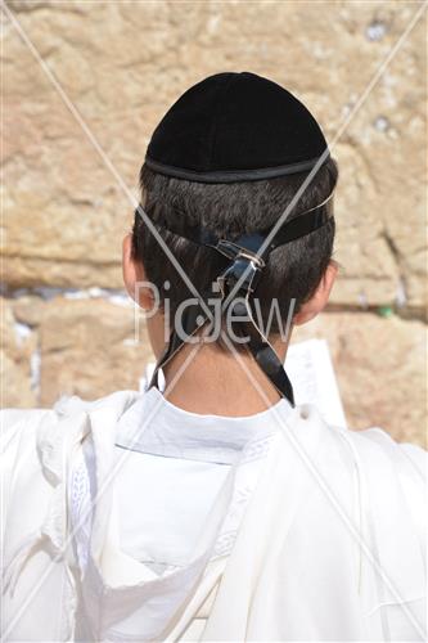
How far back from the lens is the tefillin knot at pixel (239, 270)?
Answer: 109.8 cm
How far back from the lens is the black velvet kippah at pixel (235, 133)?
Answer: 110.3 cm
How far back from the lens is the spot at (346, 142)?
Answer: 165.1 cm
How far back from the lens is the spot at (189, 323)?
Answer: 114.0 cm
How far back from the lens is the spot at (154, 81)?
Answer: 160.5 cm
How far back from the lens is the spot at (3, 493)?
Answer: 124.3 cm
